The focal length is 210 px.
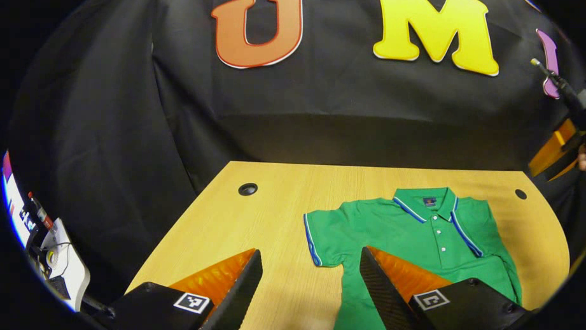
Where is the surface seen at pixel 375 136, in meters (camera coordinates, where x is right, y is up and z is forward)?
(0.210, 0.084, 0.489)

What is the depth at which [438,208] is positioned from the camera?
1.173ft

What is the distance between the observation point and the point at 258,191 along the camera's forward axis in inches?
20.42

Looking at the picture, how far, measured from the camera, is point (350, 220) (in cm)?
38.1

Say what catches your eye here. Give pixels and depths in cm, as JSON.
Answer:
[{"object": "table", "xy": [264, 216], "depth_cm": 43.2}, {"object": "shirt", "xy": [417, 229], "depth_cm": 32.7}]

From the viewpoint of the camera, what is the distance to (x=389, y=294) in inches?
3.01

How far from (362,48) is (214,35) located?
0.427 meters

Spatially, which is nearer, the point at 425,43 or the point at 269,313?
the point at 269,313

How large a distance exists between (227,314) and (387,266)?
100 mm

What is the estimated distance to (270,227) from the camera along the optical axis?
40.2cm

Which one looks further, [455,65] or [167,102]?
[167,102]

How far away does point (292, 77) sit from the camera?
46.8 centimetres

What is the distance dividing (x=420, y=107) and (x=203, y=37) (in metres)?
0.662

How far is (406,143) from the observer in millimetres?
472

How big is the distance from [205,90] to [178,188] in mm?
450

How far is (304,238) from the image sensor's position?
0.363m

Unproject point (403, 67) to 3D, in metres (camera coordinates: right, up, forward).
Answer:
(0.248, 0.263, 0.372)

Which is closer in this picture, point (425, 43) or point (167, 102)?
point (425, 43)
